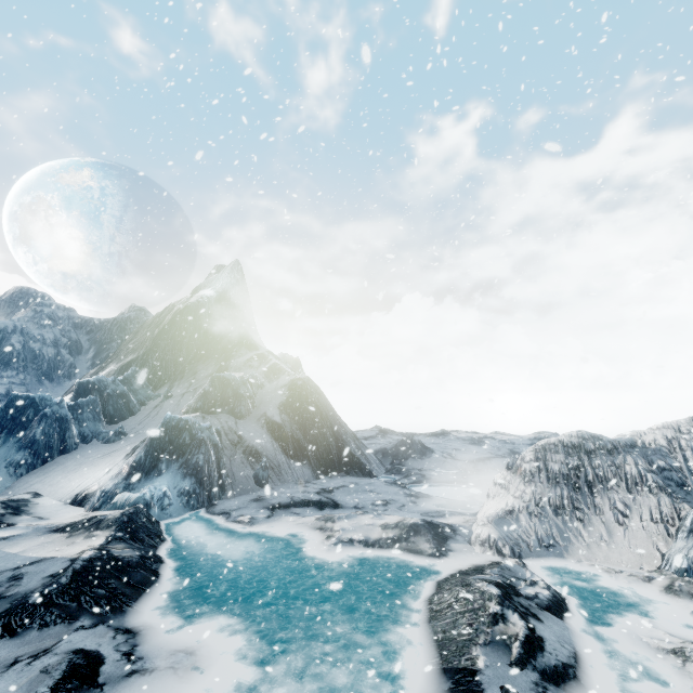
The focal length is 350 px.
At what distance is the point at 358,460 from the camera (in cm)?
3594

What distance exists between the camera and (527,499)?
17.6 m

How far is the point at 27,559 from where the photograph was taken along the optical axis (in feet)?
44.0

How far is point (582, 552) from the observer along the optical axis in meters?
14.9

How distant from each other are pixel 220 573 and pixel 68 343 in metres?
76.7

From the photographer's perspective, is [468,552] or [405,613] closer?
[405,613]

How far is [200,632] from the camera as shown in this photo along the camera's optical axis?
31.7ft

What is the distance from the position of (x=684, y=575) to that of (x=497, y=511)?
22.3ft

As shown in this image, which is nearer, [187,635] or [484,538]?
[187,635]

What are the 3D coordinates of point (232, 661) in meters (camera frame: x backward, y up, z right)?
(-8.59, -7.80, -2.83)

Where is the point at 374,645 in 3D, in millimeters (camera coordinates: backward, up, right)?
(-9383, -8107, 748)

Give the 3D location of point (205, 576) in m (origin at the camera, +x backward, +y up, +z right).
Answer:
(-13.51, -8.97, -5.51)

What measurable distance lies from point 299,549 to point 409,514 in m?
7.86

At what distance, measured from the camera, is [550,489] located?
699 inches

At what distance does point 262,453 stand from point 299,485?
481 cm

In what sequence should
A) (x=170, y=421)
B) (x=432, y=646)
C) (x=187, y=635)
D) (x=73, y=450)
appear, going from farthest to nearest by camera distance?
(x=73, y=450) → (x=170, y=421) → (x=187, y=635) → (x=432, y=646)

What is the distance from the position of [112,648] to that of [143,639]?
765 mm

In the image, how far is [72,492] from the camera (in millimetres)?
23406

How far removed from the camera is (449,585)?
1148 cm

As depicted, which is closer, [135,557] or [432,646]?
[432,646]

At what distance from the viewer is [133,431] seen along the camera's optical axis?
33531 millimetres

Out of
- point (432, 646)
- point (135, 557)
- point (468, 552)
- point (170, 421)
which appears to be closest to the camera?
point (432, 646)

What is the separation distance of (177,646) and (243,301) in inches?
2175
